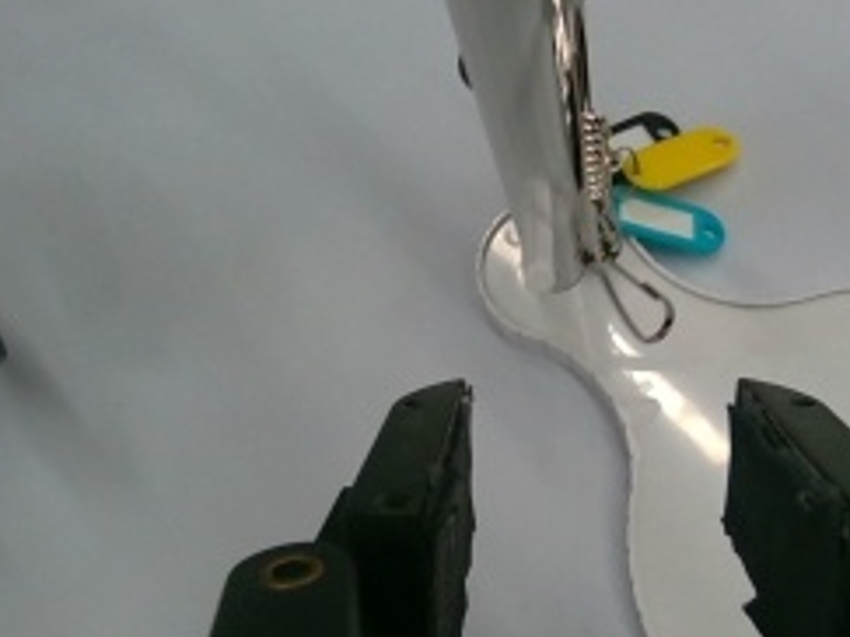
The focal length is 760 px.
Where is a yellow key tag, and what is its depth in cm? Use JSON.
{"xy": [676, 162], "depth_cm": 28.2}
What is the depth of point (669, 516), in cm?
24.7
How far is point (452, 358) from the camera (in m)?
0.282
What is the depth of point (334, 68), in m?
0.322
